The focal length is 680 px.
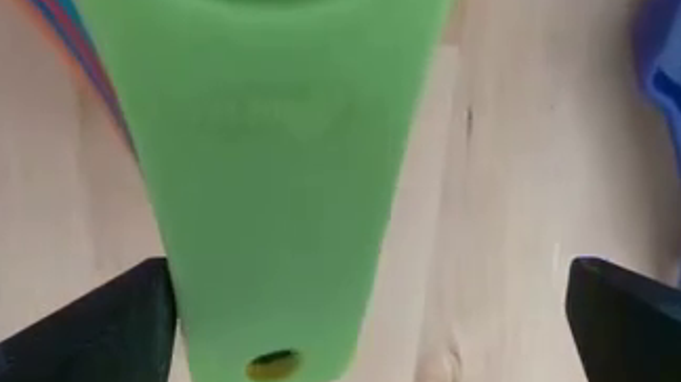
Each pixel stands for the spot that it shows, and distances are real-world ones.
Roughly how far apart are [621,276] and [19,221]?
13.1cm

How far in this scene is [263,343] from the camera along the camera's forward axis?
11.3cm

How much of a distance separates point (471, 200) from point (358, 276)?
0.097 metres

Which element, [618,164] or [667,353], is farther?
[618,164]

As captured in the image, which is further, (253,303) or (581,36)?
(581,36)

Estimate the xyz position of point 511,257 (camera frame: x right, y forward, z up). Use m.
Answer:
(0.051, 0.208, -0.020)

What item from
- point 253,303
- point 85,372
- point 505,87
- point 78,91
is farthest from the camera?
point 505,87

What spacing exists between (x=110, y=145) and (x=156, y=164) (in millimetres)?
85

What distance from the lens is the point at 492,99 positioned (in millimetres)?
184

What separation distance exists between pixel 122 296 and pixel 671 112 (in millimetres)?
147

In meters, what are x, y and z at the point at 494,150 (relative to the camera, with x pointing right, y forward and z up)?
(0.043, 0.190, 0.012)

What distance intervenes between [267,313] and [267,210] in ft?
0.080

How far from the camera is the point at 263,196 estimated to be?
8.7 centimetres

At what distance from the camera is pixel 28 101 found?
149 millimetres

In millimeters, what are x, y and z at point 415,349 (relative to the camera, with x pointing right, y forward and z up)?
(23, 210, -48)

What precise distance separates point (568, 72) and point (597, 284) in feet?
0.340

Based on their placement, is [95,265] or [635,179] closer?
[95,265]

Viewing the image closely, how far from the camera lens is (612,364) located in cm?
9.6

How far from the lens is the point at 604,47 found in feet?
0.617

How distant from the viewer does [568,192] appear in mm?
204

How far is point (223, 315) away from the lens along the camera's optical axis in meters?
0.105

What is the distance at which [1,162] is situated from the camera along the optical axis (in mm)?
152

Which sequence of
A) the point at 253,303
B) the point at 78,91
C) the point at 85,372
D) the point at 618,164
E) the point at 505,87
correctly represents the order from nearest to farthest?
1. the point at 85,372
2. the point at 253,303
3. the point at 78,91
4. the point at 505,87
5. the point at 618,164
